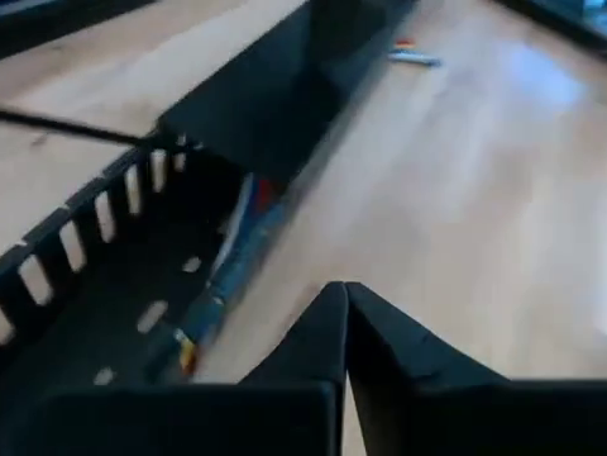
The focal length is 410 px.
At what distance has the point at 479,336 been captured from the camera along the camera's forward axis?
0.17 metres

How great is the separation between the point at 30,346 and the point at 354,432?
0.337 feet

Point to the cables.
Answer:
[221, 274]

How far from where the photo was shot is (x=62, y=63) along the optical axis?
0.652ft

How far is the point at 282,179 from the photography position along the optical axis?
0.13 metres

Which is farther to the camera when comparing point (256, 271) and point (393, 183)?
point (393, 183)

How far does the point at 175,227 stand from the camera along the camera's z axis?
15.2cm

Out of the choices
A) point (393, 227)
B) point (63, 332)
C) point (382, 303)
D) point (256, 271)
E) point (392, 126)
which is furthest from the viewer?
point (392, 126)

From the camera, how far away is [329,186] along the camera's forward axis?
0.654 ft

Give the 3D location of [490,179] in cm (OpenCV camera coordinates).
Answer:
(11.0, -2.9, 23.8)

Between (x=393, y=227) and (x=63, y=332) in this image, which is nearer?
(x=63, y=332)

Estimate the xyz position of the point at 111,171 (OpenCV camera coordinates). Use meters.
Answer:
(-0.060, -0.018, 0.130)

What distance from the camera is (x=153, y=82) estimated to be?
0.21 metres

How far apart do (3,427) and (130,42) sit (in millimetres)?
190

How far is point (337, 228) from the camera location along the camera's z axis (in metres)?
0.18

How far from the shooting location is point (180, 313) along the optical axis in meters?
0.14

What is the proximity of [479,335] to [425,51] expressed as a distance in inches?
9.00

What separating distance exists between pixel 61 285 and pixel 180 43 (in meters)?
0.16
